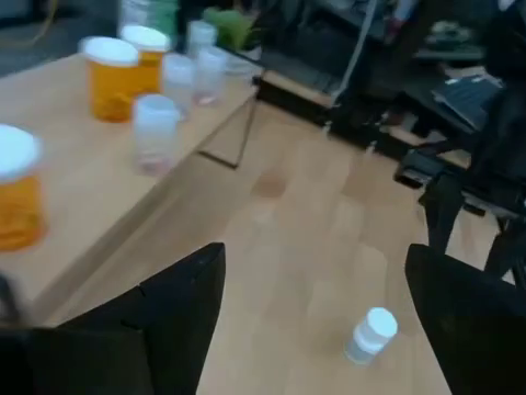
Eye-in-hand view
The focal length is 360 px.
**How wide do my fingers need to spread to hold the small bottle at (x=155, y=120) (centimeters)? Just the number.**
3.3

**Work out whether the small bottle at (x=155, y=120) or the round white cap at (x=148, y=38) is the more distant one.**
round white cap

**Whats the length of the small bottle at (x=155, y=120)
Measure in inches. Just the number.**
2.7

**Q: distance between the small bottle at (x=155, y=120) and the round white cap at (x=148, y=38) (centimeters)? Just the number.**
11.6

